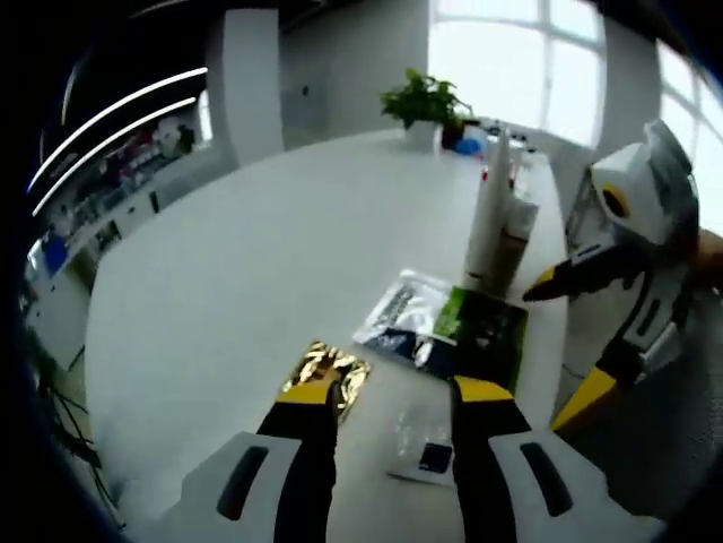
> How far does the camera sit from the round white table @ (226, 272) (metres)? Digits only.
0.303
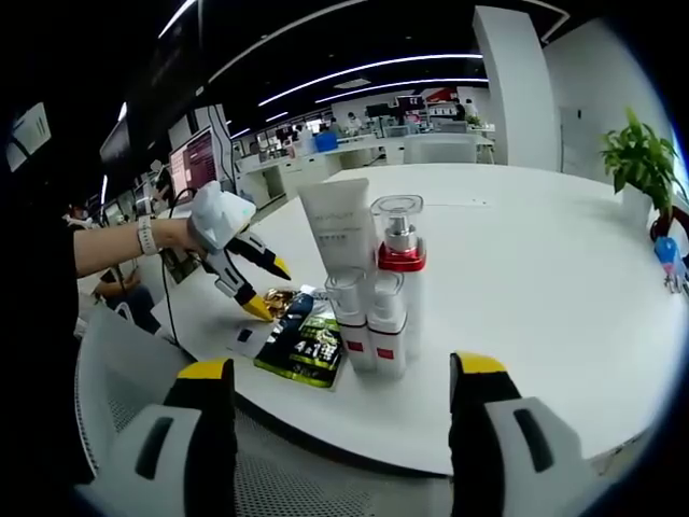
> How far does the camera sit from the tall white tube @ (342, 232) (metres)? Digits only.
0.176
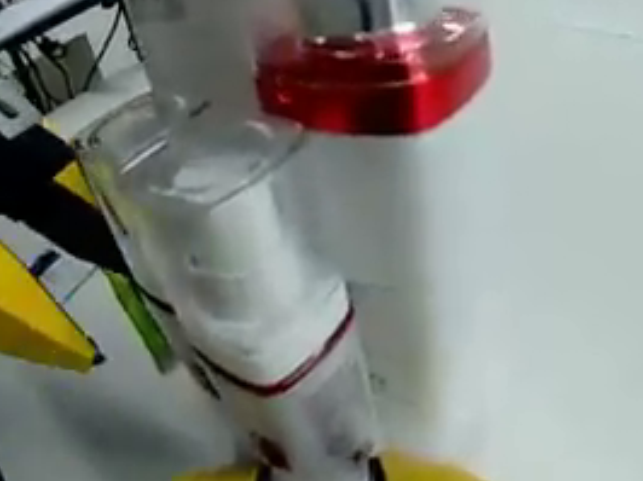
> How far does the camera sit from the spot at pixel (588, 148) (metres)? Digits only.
0.266
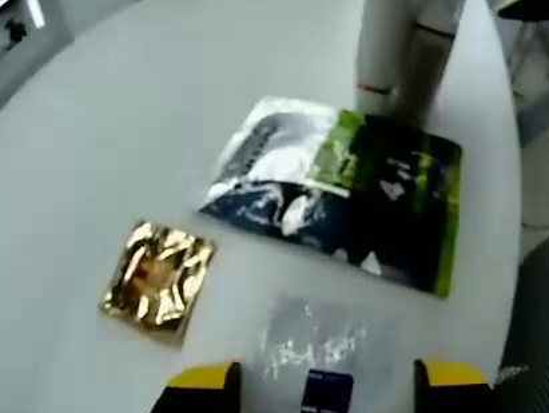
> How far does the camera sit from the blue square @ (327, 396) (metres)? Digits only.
0.106
